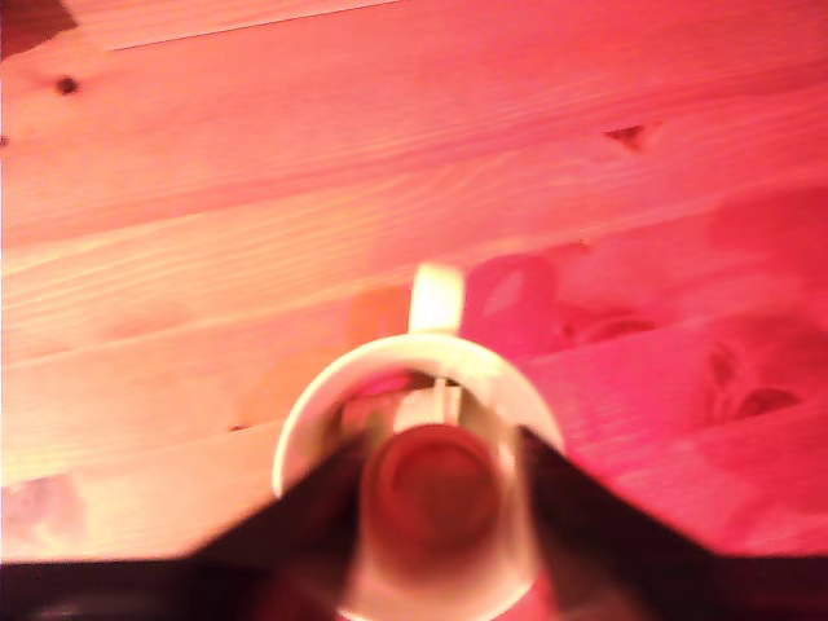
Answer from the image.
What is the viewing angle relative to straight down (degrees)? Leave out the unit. 10
